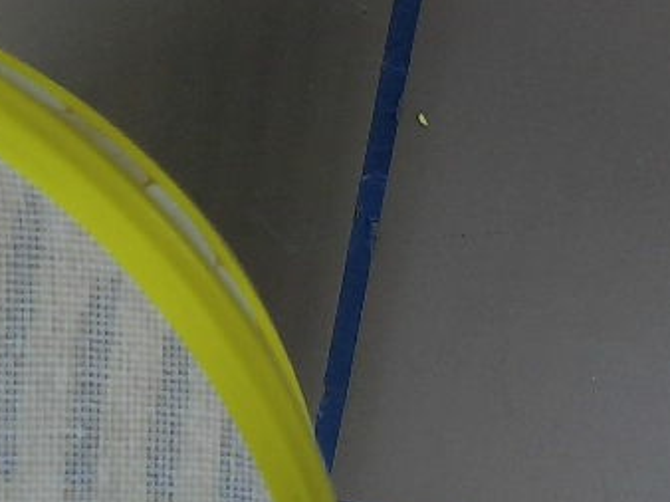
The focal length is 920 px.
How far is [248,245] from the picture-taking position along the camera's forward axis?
0.352 m

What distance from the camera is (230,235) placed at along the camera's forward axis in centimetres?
35.1

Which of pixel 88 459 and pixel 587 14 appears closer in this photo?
pixel 88 459

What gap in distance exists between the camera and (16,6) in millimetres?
329

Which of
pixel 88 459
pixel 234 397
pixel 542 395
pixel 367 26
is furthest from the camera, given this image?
pixel 542 395

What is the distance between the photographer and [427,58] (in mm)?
352

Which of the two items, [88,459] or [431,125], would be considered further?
[431,125]

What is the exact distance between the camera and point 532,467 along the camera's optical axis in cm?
38.0

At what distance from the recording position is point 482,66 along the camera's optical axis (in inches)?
14.00

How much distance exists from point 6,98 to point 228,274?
38mm

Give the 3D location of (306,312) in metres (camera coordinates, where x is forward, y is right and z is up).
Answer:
(0.359, -0.011, -0.024)

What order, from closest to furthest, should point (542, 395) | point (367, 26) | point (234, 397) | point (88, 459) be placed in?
point (234, 397) → point (88, 459) → point (367, 26) → point (542, 395)

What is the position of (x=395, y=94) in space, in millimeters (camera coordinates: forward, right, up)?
(353, 22, 59)

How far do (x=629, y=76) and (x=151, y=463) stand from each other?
27.5 cm

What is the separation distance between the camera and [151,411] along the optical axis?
5.87 inches

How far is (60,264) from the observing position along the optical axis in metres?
0.143

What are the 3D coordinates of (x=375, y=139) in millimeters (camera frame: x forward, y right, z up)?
(354, 15, 42)

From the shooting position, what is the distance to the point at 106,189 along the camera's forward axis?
0.364 ft

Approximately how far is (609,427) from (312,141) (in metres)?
0.168

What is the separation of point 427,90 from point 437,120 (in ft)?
0.038

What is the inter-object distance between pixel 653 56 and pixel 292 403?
0.287m

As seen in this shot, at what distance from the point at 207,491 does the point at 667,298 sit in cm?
27.4

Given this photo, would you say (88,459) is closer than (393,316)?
Yes
